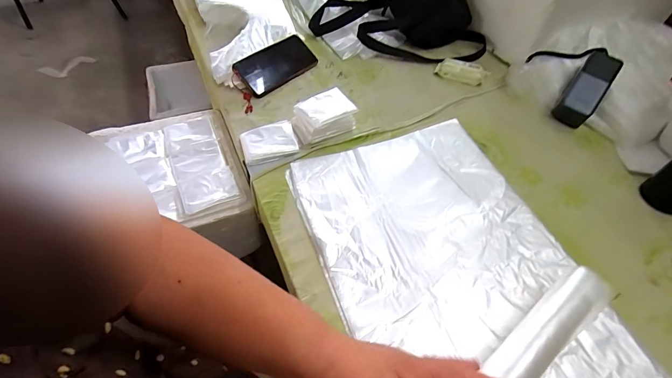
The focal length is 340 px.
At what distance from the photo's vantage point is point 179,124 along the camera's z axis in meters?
0.63

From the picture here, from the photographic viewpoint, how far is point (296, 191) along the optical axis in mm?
496

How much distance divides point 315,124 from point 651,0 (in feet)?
2.38

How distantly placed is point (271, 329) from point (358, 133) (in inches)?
15.00

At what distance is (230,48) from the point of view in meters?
0.65

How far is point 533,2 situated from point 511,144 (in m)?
0.27

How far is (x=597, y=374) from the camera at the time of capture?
0.36 metres

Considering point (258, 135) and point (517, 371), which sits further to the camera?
point (258, 135)

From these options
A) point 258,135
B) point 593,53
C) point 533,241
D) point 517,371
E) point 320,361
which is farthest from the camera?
point 593,53

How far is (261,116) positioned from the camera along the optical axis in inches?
23.83

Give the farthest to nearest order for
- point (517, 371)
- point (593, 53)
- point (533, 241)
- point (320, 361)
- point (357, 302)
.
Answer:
point (593, 53)
point (533, 241)
point (357, 302)
point (517, 371)
point (320, 361)

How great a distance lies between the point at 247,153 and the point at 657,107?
0.69 m

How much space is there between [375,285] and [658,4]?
830mm

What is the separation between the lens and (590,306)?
352 mm

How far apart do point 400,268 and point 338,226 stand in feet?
0.32

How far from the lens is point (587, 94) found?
1.861ft

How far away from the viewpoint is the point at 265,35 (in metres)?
0.69

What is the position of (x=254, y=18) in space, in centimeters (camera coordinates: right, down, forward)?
(-16.9, -35.7, 70.5)

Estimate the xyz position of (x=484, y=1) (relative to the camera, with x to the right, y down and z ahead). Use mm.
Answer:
(304, -382, 691)

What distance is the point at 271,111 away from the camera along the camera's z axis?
0.62 meters

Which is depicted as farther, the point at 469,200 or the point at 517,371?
the point at 469,200

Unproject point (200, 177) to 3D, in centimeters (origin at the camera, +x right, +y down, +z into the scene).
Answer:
(-22.5, -1.8, 55.9)

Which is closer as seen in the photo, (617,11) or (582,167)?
(582,167)
